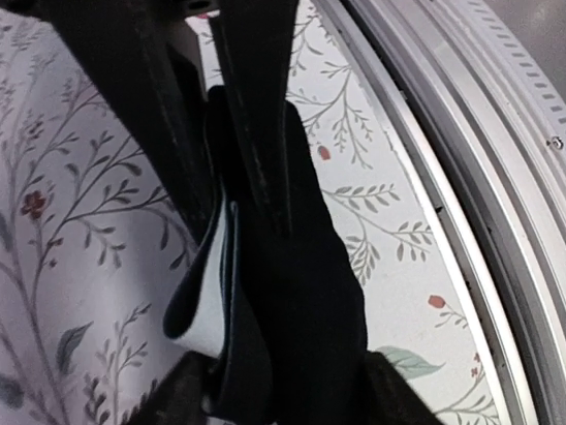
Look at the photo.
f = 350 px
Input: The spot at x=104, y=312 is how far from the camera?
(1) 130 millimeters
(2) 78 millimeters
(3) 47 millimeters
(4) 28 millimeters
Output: (1) 130 millimeters
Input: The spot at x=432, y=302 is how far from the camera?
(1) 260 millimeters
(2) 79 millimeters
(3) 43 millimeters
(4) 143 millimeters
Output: (4) 143 millimeters
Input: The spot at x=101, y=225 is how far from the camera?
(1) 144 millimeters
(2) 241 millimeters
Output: (1) 144 millimeters
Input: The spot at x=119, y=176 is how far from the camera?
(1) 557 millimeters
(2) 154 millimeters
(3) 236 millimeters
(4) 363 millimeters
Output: (2) 154 millimeters
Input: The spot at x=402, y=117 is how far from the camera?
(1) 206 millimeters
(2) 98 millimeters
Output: (1) 206 millimeters
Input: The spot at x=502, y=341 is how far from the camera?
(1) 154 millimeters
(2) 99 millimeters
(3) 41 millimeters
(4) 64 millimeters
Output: (1) 154 millimeters
